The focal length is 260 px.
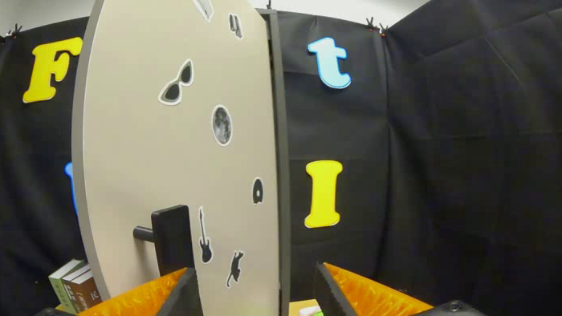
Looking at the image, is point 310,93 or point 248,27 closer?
point 248,27

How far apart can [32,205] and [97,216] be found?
84.6 cm

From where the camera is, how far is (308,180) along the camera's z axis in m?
1.027

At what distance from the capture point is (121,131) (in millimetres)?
149

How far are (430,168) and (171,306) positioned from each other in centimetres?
103.2

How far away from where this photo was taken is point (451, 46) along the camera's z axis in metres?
0.683

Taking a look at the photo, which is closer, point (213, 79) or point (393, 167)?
point (213, 79)

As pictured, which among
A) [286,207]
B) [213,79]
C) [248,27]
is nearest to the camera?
[213,79]

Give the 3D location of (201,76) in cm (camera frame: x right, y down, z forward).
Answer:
(-7.9, -9.5, 24.2)

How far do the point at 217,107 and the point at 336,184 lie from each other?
0.876 metres

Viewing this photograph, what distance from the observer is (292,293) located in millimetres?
1043

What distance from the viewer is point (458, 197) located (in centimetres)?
74.5

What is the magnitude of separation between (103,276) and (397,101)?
3.976 feet

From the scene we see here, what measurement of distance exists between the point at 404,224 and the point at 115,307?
1.192 metres

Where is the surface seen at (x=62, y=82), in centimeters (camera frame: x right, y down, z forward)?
(-75.0, -30.3, 61.4)

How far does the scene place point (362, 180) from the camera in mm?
1104

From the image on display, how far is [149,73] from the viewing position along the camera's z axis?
6.80 inches

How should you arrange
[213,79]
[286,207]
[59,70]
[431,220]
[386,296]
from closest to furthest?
[386,296], [213,79], [286,207], [59,70], [431,220]

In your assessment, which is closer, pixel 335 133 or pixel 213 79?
pixel 213 79

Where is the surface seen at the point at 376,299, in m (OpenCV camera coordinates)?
(0.046, 0.074, 0.097)

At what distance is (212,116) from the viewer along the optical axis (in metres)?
0.258

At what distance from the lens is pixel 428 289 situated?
826mm

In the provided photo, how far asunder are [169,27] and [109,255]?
22.0 centimetres
